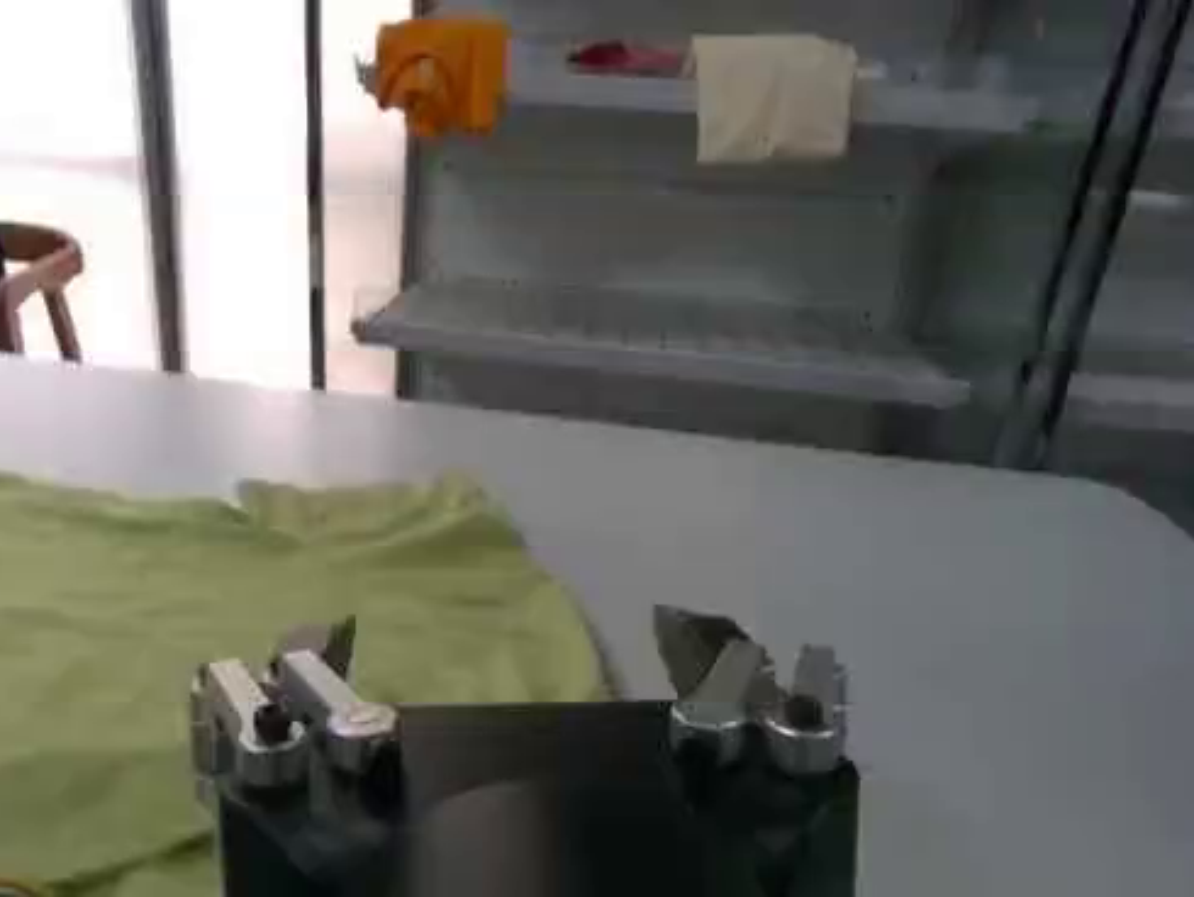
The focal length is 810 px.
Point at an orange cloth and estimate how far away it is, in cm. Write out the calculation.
Position in the image: (442, 54)
Edge pixels: (378, 76), (505, 76)
Size in pixels = 505 − 378 = 127 px
Actual size ≈ 17.8 cm
Depth = focal length × actual size / size in pixels = 810 × 17.8 / 127 = 113.5 cm
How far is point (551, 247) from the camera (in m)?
1.53
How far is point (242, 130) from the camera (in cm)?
180.6
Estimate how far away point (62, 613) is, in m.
0.38
